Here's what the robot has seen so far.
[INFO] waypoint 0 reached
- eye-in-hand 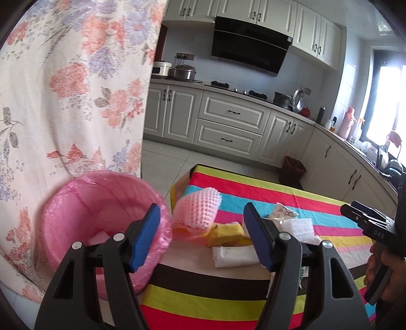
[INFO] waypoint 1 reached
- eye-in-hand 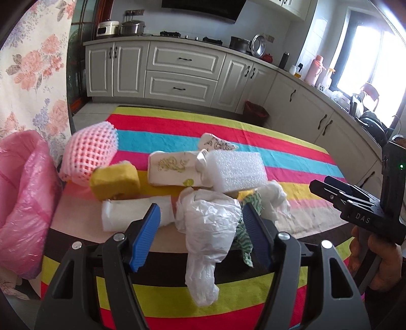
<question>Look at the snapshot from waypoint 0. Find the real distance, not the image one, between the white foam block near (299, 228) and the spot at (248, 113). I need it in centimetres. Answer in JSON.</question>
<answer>{"answer_cm": 147.6}</answer>
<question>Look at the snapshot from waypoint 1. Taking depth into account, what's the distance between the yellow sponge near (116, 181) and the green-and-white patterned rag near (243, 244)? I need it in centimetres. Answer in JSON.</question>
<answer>{"answer_cm": 17.4}</answer>
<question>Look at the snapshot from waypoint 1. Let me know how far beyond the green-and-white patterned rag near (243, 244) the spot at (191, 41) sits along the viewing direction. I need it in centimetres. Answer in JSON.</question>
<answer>{"answer_cm": 91.8}</answer>
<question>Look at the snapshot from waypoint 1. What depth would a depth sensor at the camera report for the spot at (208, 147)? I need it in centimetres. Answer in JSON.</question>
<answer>{"answer_cm": 25.4}</answer>
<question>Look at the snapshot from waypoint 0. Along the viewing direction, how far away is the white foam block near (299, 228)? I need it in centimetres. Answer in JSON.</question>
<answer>{"answer_cm": 26.1}</answer>
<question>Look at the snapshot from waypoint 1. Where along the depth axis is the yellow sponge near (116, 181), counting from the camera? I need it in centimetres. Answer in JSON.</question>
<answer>{"answer_cm": 16.7}</answer>
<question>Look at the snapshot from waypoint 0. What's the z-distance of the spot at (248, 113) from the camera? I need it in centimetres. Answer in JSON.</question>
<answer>{"answer_cm": 153.0}</answer>
